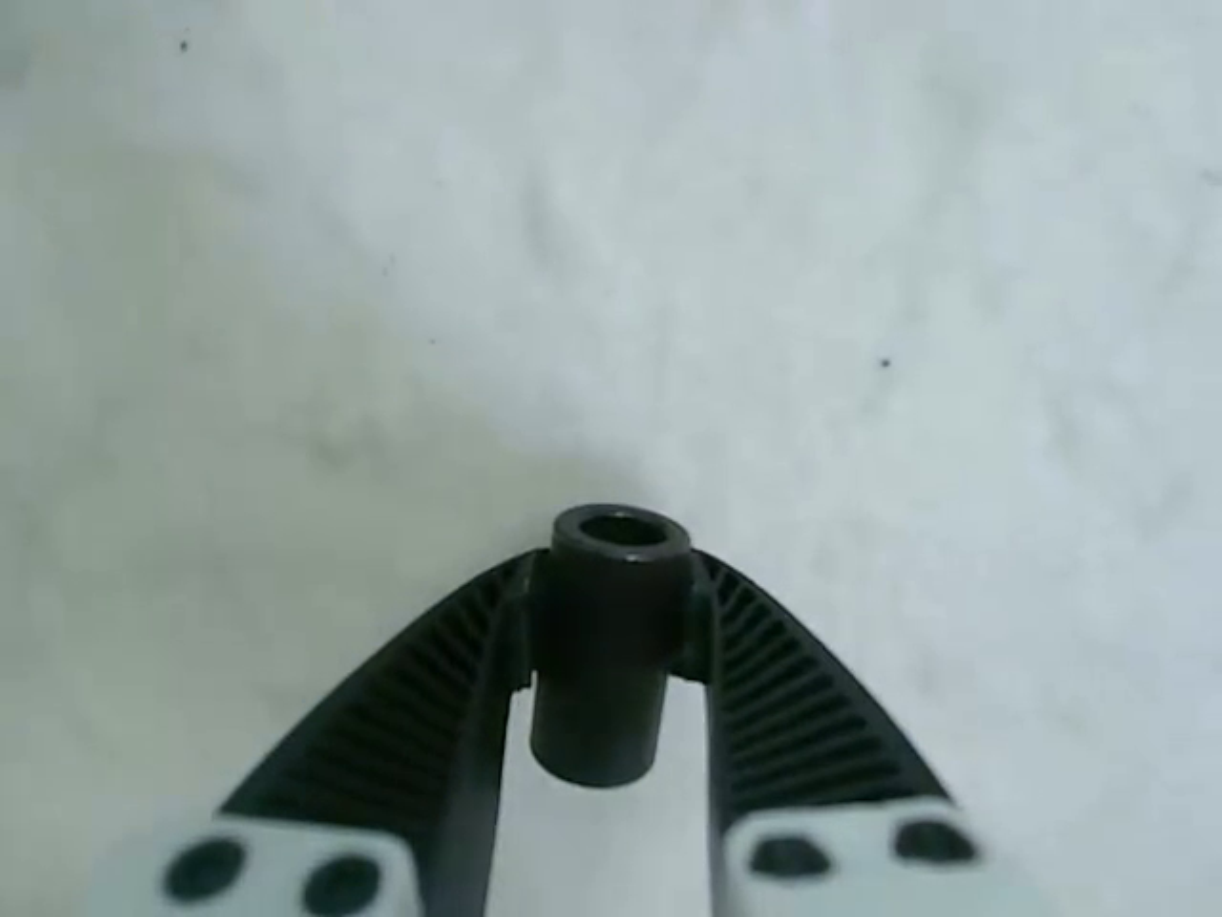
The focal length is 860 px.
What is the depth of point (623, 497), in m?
0.132
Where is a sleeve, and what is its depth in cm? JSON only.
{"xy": [608, 660], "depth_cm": 11.4}
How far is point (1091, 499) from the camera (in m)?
0.132
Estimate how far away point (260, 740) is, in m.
0.141
